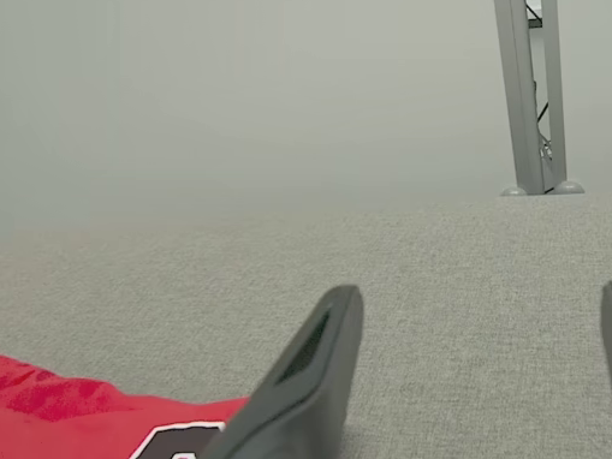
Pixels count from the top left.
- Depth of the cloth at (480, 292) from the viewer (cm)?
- 33.1 cm.
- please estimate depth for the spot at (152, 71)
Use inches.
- 34.1 in.
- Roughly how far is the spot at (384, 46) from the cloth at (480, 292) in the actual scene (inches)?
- 18.1 in.
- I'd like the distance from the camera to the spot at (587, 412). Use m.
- 0.232 m.
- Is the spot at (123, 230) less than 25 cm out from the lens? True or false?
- False.
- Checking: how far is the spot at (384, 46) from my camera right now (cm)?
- 71.5 cm.
